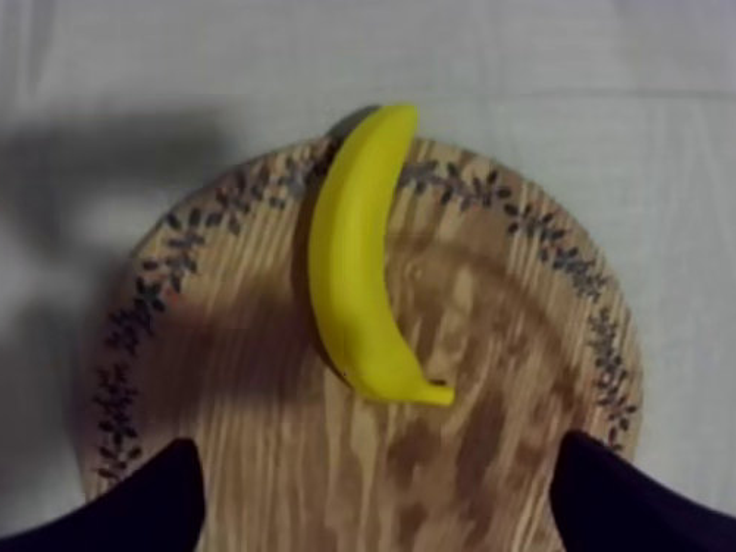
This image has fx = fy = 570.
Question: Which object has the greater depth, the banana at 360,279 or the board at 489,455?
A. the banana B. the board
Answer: B

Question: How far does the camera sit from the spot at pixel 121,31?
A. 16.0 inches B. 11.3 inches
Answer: B

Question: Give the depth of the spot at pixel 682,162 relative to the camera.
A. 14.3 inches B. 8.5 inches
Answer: A

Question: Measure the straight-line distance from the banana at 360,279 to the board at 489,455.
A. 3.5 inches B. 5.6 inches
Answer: B

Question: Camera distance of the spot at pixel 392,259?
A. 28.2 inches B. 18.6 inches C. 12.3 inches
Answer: C

